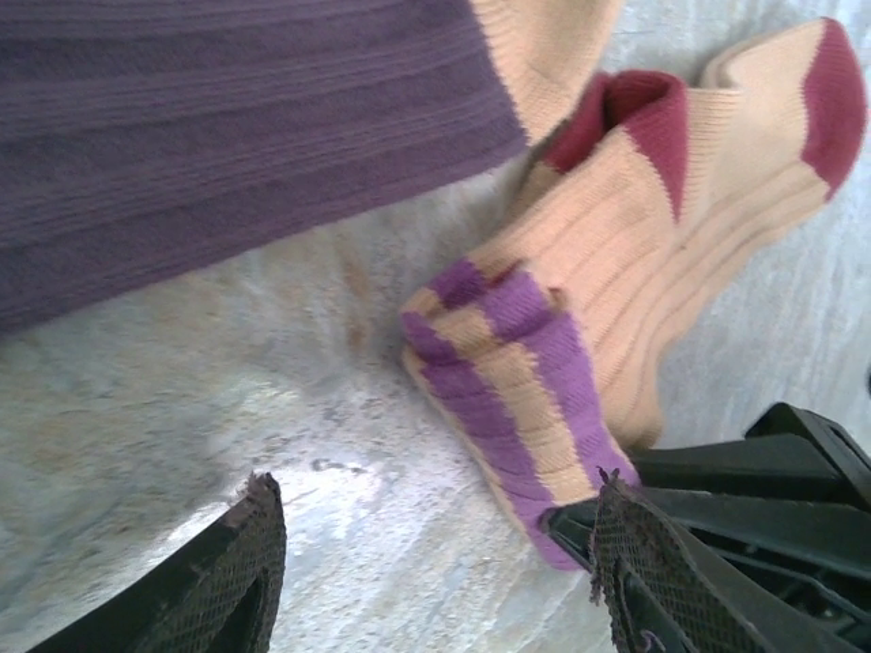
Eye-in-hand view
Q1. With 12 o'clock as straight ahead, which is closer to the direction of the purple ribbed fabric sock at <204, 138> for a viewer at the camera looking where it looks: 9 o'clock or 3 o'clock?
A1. 9 o'clock.

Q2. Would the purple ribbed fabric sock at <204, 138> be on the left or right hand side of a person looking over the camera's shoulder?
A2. Left.

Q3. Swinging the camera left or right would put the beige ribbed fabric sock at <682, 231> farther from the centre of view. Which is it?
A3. Left.

